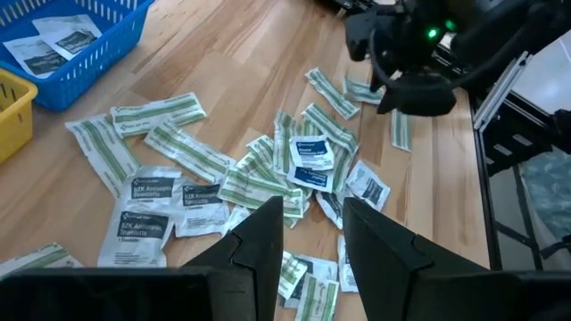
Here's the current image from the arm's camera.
Question: Which side edge of the frame is the pale green-and-white strip packet at column 111, row 160 closest to: left or right?
Answer: left

Question: Which of the image's two halves, right or left, should you print if you want the pale green-and-white strip packet at column 111, row 160 out of the print?
Answer: right

